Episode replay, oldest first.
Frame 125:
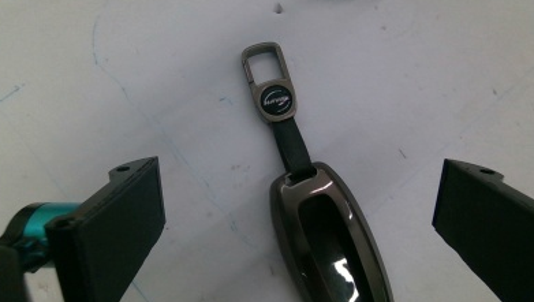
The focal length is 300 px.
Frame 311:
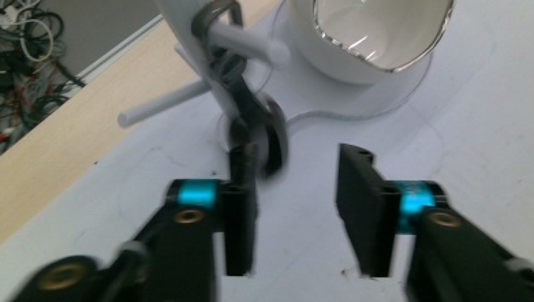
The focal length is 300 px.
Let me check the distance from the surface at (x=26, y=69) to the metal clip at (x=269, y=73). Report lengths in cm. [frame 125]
My estimate is 12.3cm.
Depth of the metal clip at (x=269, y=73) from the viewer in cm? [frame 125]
About 15.7cm from the camera.
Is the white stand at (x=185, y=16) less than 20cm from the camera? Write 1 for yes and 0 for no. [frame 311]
1
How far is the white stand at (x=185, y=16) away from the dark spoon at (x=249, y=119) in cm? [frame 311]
I get 10.0cm.
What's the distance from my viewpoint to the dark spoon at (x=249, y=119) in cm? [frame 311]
It's roughly 20.8cm from the lens.
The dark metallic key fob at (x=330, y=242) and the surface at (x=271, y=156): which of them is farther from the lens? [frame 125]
That's the surface at (x=271, y=156).
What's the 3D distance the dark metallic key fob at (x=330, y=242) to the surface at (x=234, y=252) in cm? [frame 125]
Roughly 4.7cm.
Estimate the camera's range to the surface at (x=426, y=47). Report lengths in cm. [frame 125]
Around 16.4cm.
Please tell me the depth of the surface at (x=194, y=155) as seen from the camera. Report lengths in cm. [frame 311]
Roughly 29.9cm from the viewpoint.
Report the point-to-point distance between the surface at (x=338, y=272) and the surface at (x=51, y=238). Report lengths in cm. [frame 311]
~27.7cm
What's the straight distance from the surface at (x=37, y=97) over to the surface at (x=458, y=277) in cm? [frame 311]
approx 129.7cm
